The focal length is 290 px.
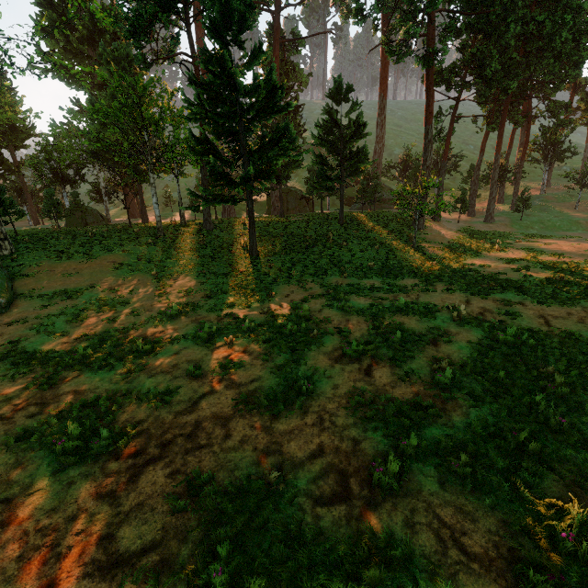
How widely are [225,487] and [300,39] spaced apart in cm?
4764

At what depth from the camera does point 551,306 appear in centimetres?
1234

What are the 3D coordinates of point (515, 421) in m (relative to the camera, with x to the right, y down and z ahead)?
(4.89, 2.80, 6.48)

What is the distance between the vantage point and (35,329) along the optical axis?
39.3 ft

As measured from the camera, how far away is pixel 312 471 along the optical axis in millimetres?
5551

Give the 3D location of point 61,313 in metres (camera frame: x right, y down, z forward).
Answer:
(-10.38, 0.88, 13.10)

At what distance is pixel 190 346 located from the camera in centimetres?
1045

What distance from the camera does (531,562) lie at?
3.99m

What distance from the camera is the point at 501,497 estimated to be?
4.85 m

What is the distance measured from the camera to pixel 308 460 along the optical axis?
579cm

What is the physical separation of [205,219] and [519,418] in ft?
75.7

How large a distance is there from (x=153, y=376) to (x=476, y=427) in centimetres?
846

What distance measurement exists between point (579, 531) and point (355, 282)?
1364 cm

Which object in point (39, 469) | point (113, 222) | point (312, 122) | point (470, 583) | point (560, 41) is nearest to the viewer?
point (470, 583)

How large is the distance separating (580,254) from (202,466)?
2544 cm

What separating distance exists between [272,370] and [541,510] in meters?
6.19

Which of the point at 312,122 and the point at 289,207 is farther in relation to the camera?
the point at 312,122

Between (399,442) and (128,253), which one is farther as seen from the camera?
(128,253)

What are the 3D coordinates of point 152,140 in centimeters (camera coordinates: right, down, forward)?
(-941, -1026, 1961)

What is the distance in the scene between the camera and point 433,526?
4516mm

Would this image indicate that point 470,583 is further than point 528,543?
No

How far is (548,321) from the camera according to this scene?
1109 centimetres

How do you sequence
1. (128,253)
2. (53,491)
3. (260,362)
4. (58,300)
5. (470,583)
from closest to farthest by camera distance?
1. (470,583)
2. (53,491)
3. (260,362)
4. (58,300)
5. (128,253)
